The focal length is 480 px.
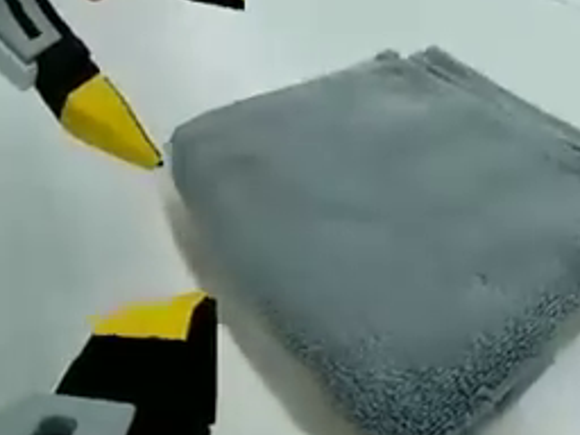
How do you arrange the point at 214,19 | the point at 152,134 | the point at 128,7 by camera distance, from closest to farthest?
1. the point at 152,134
2. the point at 214,19
3. the point at 128,7

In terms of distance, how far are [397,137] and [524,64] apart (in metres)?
0.149

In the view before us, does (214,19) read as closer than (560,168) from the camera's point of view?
No

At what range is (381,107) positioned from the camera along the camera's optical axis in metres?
0.238

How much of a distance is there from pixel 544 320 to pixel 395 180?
0.088 meters

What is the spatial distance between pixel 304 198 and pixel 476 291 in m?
0.081

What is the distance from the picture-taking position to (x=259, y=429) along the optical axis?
18.4 centimetres

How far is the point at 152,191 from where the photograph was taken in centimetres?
28.4

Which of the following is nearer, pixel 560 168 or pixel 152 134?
pixel 560 168

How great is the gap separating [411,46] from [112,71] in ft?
0.843

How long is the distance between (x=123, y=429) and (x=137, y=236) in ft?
0.647

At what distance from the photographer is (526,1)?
1.147ft

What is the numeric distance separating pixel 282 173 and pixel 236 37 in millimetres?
219

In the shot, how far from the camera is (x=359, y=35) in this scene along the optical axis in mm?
354

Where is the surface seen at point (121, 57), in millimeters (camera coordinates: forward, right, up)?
(405, -160, 133)

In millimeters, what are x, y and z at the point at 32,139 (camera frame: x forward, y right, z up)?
(346, -211, 47)

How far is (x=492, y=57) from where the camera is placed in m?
0.305

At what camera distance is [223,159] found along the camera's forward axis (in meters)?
0.227

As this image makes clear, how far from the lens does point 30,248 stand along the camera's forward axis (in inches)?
10.69

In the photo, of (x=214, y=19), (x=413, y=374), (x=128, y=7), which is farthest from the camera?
(x=128, y=7)

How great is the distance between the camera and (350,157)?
21.6cm

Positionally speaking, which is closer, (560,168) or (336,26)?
(560,168)

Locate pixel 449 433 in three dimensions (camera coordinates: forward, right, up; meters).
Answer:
(0.136, 0.044, -0.071)
